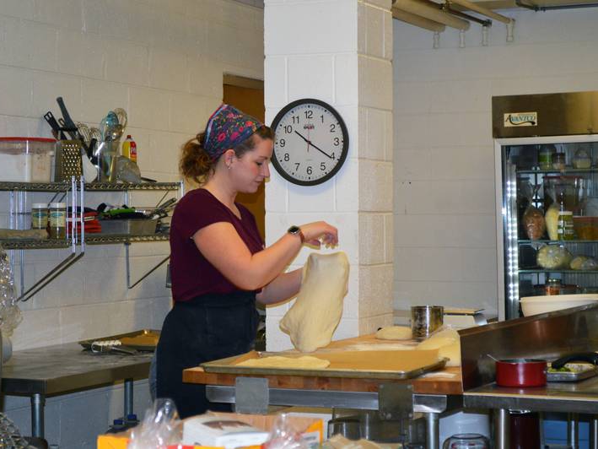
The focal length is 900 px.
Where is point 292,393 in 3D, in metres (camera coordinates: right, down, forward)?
(-0.02, 0.44, 2.35)

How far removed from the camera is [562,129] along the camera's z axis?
5102mm

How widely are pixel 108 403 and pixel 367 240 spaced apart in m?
1.98

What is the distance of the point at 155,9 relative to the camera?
505 centimetres

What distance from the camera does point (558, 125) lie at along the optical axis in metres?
5.11

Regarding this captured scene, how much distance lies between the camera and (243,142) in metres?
2.73

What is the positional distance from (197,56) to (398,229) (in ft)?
6.24

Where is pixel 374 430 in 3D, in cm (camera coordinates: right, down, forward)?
(19, 51, 225)

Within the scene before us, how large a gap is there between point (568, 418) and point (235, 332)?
133 cm

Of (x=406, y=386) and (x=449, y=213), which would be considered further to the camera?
(x=449, y=213)

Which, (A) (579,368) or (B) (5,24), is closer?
(A) (579,368)

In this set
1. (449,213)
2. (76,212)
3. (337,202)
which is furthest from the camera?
(449,213)

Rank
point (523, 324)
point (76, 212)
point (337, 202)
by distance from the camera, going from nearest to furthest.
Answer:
point (523, 324)
point (337, 202)
point (76, 212)

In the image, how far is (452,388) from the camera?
2.22 metres

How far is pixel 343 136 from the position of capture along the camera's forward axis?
137 inches

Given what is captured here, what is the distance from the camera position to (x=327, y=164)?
3.51 m

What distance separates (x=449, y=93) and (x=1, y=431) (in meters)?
5.19

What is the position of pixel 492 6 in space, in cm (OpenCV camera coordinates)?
(124, -140, 579)

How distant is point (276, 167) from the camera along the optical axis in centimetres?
359

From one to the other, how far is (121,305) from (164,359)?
7.18 feet

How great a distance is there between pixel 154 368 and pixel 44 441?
2.90ft

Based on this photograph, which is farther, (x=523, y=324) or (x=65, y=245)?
(x=65, y=245)

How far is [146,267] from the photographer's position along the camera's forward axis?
5.01m
